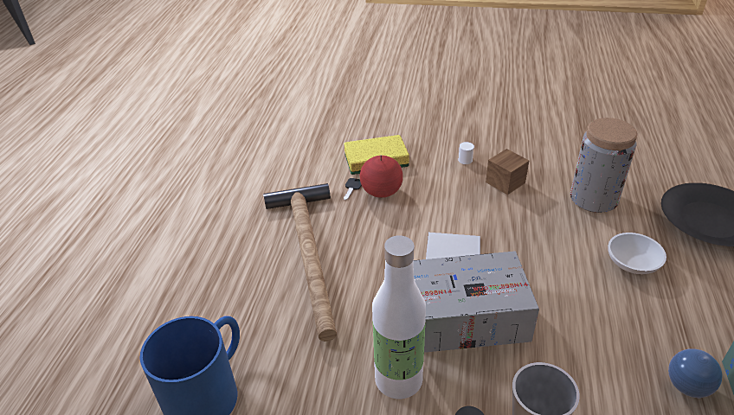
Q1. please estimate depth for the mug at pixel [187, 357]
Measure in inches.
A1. 30.0

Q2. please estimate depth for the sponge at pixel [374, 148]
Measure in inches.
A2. 43.8

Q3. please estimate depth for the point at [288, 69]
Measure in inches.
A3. 55.7

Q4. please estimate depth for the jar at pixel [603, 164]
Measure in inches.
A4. 36.7

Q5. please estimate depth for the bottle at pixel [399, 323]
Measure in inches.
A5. 25.8

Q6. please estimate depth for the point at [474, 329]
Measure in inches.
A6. 30.5

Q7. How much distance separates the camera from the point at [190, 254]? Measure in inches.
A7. 37.5

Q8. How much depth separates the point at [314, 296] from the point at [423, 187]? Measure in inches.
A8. 8.6

